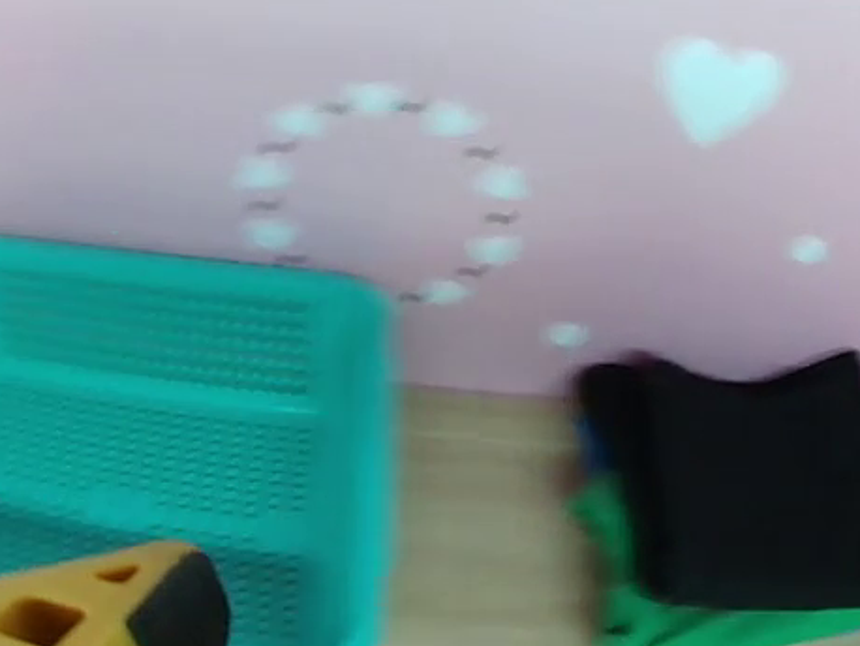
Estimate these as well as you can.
> Give the sideways, vertical and forward/back distances from the fingertips to the green fabric at (641,631).
It needs 2.0 inches right, 12.2 inches down and 7.5 inches forward.
> Tell me the sideways offset of the black cloth garment at (765,492) relative to the end effector.
5.2 inches right.
> The black cloth garment at (765,492): how far in front of the fingers, along the direction the hand points?
Roughly 10.5 inches.
